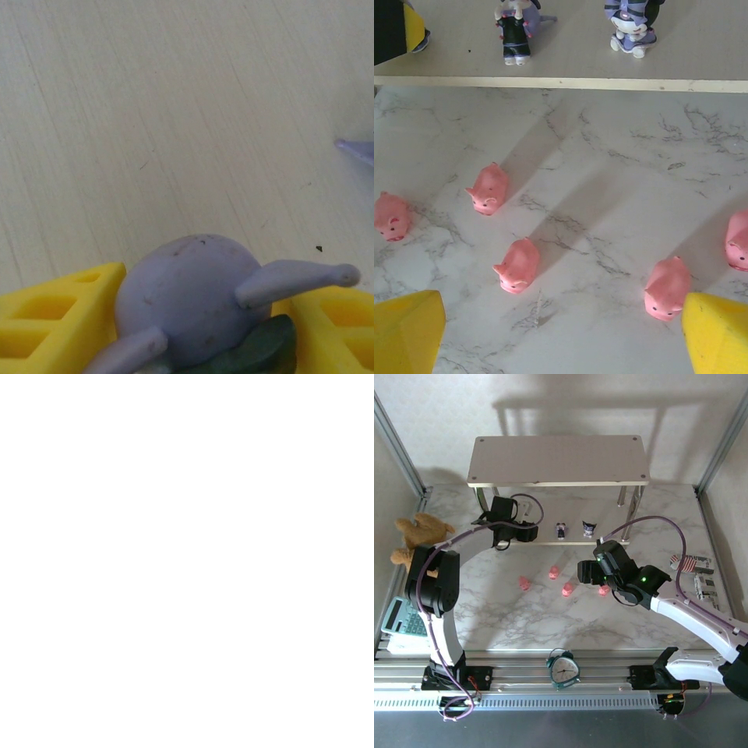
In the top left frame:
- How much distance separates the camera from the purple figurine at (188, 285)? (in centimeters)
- About 6.5 centimeters.
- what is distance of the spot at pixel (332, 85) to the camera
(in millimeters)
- About 140 millimeters.
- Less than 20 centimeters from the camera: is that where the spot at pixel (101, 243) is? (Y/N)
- Y.
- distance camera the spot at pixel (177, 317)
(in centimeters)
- About 6.2 centimeters.
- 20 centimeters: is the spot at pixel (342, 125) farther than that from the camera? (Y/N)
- N.
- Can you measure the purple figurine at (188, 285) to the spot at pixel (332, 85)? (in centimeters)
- About 12.2 centimeters.
